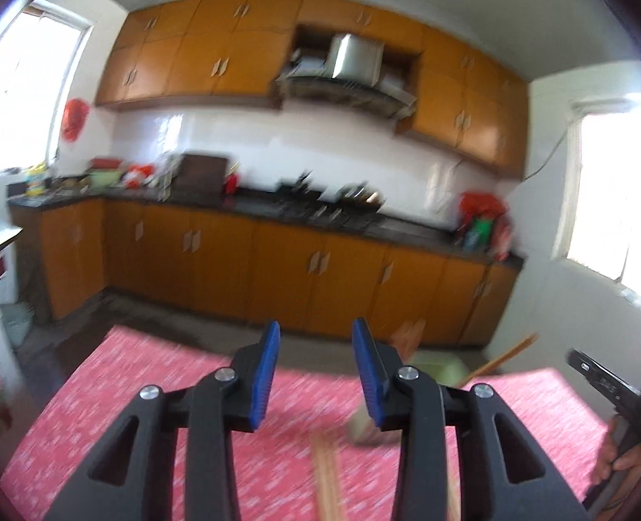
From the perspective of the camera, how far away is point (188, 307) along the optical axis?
1556mm

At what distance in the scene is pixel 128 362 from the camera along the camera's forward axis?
347mm

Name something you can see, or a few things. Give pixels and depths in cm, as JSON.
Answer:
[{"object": "green holder", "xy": [437, 366], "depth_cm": 33.4}, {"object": "chopsticks", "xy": [328, 483], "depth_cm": 24.8}]

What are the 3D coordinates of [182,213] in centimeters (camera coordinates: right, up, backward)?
(-82.0, 28.0, -136.8)

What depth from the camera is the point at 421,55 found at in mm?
1315

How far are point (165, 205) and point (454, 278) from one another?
1.923 m

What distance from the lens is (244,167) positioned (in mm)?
1867

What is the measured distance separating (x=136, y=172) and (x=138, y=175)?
48 millimetres

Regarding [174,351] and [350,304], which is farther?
[350,304]

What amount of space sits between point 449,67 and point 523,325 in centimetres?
200.8

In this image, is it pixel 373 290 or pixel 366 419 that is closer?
pixel 366 419

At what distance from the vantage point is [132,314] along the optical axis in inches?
54.93

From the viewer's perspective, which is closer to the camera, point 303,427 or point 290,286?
point 303,427

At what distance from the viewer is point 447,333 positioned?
1.718 meters

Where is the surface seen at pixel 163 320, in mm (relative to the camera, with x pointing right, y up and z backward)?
(-1041, -399, -1452)

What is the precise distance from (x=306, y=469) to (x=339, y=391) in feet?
0.601

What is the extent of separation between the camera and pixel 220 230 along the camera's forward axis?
1.413m

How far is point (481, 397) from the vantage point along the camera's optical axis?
0.065 m
